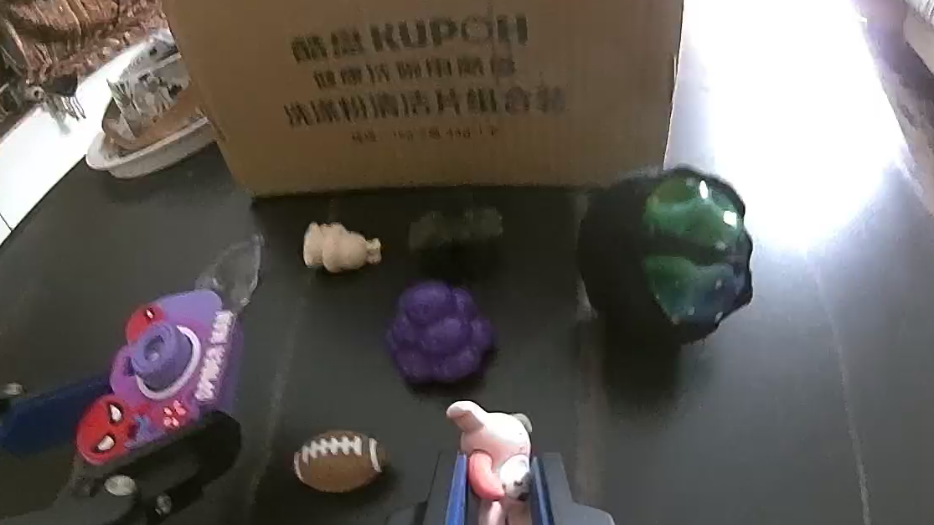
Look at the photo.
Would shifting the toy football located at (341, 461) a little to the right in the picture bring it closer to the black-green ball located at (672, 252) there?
Yes
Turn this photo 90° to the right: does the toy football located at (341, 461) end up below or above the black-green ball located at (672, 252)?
Above
